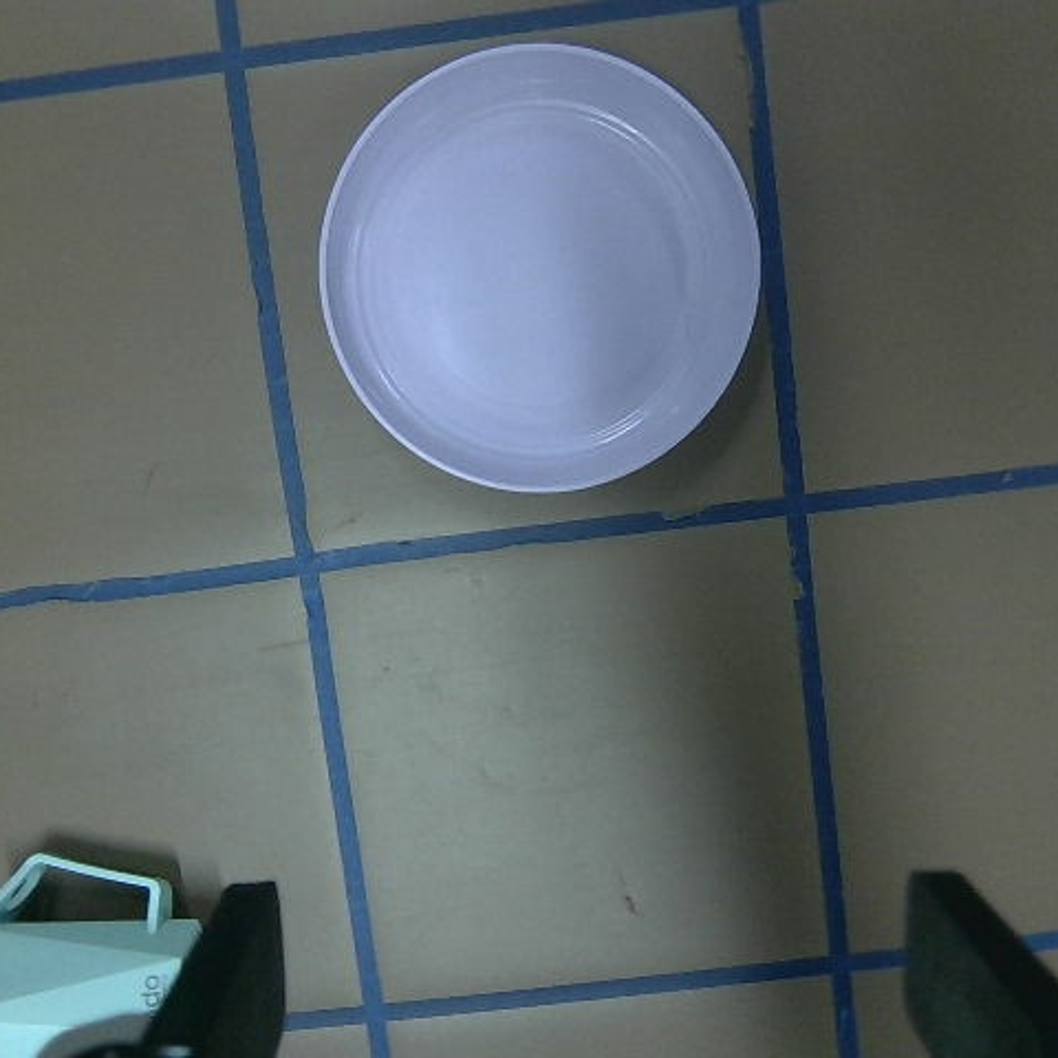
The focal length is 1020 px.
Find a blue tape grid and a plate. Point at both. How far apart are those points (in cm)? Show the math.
Blue tape grid: pixel (230, 60), depth ~ 48.2 cm
Plate: pixel (543, 263), depth ~ 48.5 cm
Offset in the image plane ~ 17.6 cm
Depth offset = 48.5 - 48.2 = 0.3 cm
Total distance = sqrt(offset in the image plane**2 + depth offset**2) = sqrt(17.6**2 + 0.3**2) = 17.6 cm
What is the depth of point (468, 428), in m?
0.489
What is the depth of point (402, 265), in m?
0.483
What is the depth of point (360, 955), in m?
0.531
